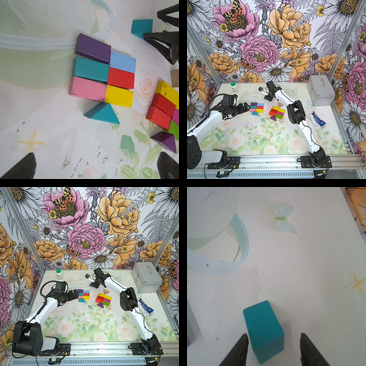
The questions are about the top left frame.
(1) Is the teal triangle at (104, 114) positioned less than 60 mm from the arm's fingertips?
Solution: no
(2) Along the approach axis, how far is the purple triangle at (166, 140) ahead of the jaws?
Solution: around 124 mm
(3) Measure the sideways offset of the purple triangle at (166, 140) from the jaws.
Solution: 141 mm right
